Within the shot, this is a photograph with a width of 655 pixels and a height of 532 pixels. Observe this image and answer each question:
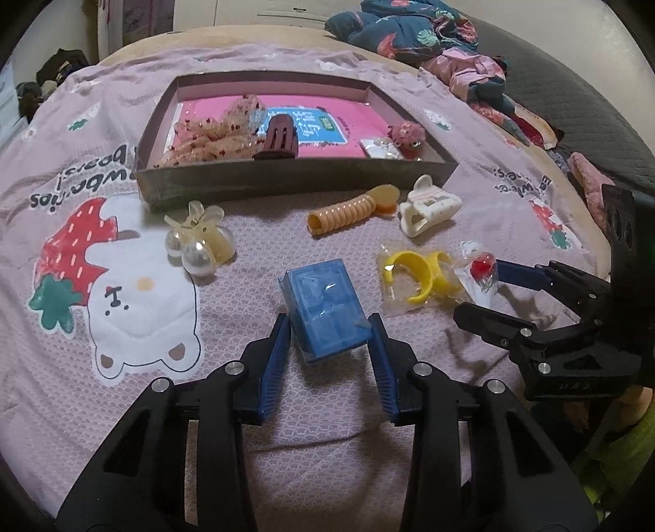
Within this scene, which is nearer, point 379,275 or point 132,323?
point 132,323

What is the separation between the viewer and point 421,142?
271mm

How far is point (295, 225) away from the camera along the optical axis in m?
0.181

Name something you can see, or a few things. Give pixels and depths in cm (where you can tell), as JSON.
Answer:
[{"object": "dark open tray", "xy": [287, 176], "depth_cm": 17.8}, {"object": "orange coil tie", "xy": [344, 213]}, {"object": "pearl bow clip", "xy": [201, 242], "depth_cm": 13.2}, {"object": "small blue plastic box", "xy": [324, 307], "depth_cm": 10.7}, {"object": "packet", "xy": [479, 270], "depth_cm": 16.0}]

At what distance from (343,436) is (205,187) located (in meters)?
0.178

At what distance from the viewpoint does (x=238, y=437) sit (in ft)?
0.165

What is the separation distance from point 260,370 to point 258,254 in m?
0.095

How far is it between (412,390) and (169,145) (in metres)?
0.276

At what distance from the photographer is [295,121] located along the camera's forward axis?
25.9 centimetres

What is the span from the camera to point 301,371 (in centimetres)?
12.3

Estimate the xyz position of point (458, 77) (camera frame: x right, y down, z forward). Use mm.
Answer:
(476, -666, 642)

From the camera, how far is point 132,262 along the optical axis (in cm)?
12.9

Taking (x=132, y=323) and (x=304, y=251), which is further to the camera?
(x=304, y=251)

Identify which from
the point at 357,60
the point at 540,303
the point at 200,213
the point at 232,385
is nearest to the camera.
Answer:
the point at 232,385

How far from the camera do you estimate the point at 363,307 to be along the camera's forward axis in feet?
0.501

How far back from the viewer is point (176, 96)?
236 mm

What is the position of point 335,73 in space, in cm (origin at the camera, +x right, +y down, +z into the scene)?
(1.6, -37.3, 40.0)

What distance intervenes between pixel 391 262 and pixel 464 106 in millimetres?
656
